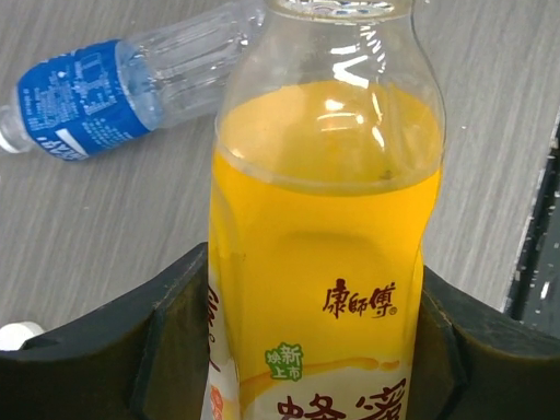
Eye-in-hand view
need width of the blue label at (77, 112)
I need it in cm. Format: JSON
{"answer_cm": 6.5}
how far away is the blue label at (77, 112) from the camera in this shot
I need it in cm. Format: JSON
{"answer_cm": 28.5}
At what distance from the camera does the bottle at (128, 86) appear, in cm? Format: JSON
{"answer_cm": 28.5}
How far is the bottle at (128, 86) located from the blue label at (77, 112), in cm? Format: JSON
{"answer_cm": 3.5}
